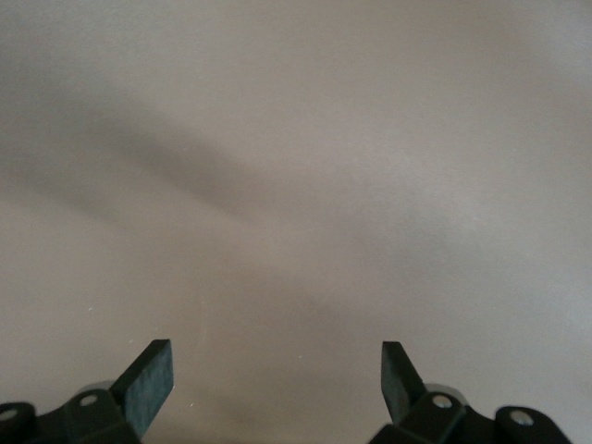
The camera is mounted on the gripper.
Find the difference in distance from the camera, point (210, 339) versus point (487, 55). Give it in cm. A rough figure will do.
With point (487, 55) set to zero depth, point (210, 339) sits at 5cm.

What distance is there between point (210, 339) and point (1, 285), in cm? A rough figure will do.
From point (210, 339) to point (1, 285) it is 16cm.

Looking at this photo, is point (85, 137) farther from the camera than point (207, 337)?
nope

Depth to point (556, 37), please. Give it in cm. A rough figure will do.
The image puts point (556, 37) at a depth of 26cm.

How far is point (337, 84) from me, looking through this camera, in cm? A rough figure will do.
Judging by eye, point (337, 84) is 25cm from the camera.

